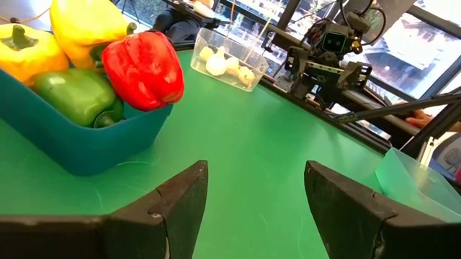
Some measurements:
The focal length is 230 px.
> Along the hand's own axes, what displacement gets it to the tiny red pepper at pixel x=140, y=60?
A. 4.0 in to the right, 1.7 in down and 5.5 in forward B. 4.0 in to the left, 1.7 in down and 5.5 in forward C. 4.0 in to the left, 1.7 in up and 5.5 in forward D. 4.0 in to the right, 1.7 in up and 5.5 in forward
C
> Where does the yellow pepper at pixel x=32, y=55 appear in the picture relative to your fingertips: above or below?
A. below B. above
B
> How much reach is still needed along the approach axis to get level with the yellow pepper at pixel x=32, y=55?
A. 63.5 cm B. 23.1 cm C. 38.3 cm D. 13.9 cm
D
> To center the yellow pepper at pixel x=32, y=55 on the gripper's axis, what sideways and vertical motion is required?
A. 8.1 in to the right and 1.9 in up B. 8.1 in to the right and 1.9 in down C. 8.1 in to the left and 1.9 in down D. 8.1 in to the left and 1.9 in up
D
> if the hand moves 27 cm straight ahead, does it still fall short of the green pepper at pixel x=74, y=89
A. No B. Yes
A
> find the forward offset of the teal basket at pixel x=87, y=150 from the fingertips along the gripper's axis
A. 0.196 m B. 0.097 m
B
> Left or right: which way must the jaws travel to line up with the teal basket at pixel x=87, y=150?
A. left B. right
A
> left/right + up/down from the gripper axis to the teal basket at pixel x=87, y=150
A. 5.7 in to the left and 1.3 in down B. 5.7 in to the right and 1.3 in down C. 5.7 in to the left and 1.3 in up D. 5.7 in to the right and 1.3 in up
A
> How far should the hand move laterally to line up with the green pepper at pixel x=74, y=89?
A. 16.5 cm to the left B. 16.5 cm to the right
A
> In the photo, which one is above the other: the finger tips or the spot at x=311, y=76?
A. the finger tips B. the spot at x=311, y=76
B
